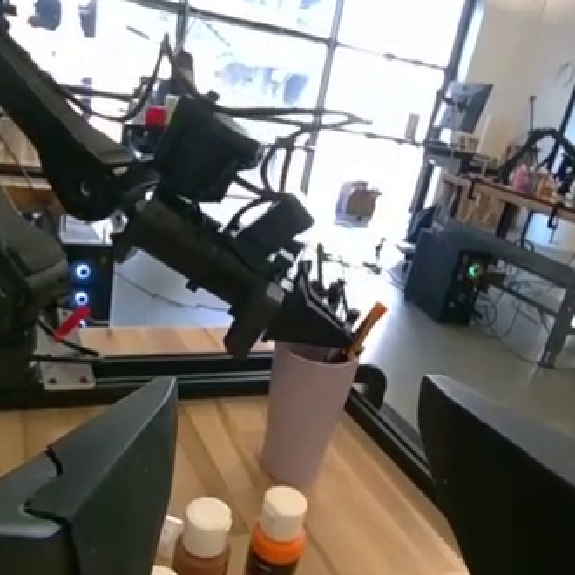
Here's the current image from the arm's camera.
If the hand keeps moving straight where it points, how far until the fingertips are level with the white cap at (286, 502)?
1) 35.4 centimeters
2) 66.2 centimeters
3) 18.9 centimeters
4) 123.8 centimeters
3
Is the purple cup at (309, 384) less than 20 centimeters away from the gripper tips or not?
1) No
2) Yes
1
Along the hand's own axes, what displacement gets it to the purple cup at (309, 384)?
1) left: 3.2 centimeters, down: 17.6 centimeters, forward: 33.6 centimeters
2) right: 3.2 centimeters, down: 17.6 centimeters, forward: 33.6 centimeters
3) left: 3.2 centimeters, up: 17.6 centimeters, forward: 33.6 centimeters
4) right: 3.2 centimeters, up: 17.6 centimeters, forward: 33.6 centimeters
2
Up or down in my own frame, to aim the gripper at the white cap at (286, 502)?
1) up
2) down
2
